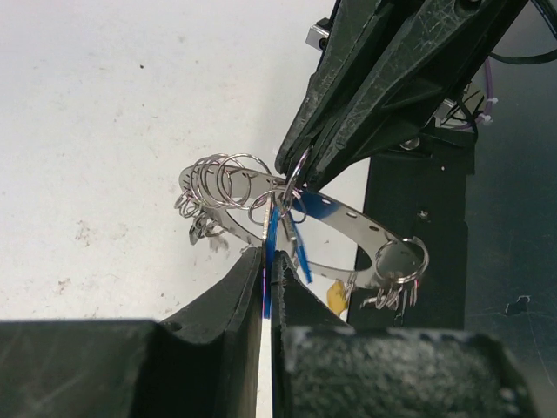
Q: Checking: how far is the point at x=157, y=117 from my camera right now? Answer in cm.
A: 55.0 centimetres.
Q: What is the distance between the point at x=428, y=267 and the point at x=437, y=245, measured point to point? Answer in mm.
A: 32 millimetres.
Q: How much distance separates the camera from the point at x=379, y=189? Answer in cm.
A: 49.3 centimetres.
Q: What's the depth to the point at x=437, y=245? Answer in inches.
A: 18.2 inches.
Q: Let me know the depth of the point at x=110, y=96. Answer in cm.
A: 56.7 centimetres.
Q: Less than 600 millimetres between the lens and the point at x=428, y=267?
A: Yep.
